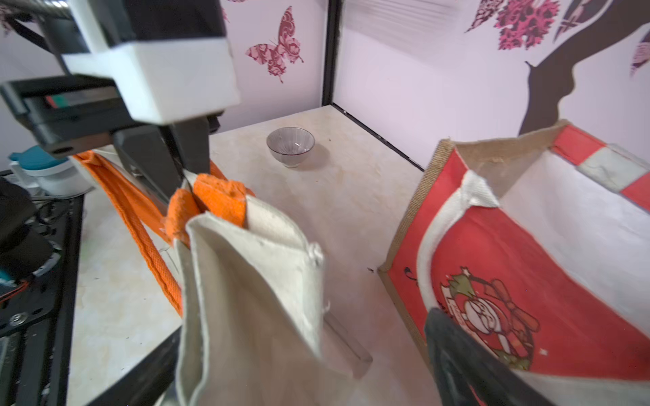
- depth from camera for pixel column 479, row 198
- 189mm
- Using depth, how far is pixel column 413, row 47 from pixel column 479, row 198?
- 499mm
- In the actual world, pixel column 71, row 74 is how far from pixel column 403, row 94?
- 639mm
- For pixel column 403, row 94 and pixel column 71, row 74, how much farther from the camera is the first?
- 497mm
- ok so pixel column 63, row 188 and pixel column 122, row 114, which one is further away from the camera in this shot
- pixel column 63, row 188
